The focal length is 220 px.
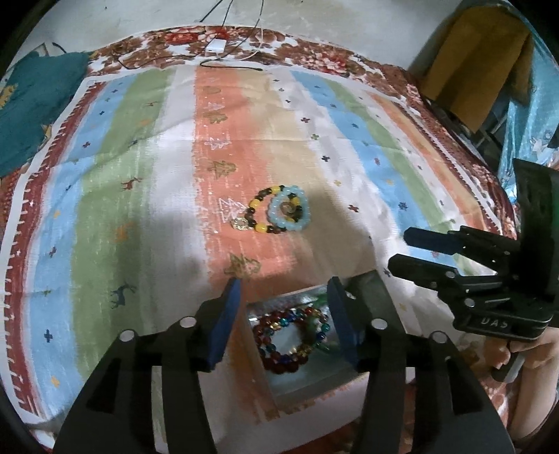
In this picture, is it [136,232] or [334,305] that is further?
[136,232]

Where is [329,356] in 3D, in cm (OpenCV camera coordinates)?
(5.1, 14.0, 20.6)

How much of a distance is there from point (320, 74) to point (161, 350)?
874mm

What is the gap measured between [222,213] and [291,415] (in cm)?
24.9

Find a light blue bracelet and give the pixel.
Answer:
[289,209]

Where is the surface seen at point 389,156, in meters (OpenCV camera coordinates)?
(0.261, -0.183, 0.461)

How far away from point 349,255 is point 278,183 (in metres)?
0.15

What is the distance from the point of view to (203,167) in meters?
0.29

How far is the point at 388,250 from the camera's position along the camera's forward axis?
0.988 ft

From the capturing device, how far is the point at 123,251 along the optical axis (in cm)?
20.0

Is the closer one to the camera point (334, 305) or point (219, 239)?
point (334, 305)

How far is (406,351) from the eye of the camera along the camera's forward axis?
0.202ft

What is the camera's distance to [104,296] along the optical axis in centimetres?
16.5

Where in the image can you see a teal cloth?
(31, 105)

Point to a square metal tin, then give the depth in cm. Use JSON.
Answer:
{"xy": [365, 285], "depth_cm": 20.3}

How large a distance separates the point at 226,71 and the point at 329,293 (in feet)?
2.07

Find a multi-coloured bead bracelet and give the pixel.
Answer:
(292, 341)

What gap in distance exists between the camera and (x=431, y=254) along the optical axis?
319mm

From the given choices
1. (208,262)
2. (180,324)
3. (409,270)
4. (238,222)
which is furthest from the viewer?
(238,222)

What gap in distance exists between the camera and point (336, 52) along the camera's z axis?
75.3 cm

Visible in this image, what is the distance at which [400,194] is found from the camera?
1.298ft
